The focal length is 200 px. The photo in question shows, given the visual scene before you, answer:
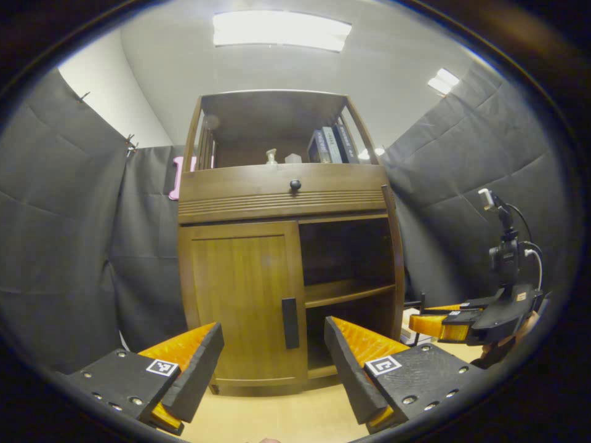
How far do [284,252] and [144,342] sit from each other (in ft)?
3.43

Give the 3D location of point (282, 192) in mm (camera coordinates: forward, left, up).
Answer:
(503, 33, 86)

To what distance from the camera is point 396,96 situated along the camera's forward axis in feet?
1.92

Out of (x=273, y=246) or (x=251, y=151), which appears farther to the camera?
(x=251, y=151)

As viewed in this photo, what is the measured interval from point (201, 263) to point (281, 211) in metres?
0.25

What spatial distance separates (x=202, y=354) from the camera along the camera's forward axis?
3.35 inches

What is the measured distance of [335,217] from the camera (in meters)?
0.51

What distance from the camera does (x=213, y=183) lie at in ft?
1.57

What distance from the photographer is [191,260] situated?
0.41 meters

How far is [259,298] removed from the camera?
1.396ft

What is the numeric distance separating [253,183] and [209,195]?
0.12 metres

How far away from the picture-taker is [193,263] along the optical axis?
0.41m

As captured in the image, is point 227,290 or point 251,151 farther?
point 251,151

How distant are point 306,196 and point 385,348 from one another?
453 millimetres

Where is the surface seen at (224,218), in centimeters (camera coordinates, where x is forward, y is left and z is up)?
(45.7, 17.3, 0.8)

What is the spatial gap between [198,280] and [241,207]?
230 millimetres

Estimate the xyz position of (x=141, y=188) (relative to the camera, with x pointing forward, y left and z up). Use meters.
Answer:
(0.770, 0.776, 0.200)

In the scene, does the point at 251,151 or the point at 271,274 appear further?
the point at 251,151

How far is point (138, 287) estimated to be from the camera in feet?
2.31

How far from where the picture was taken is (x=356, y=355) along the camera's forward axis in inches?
3.52

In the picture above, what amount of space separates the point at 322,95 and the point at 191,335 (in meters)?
0.88
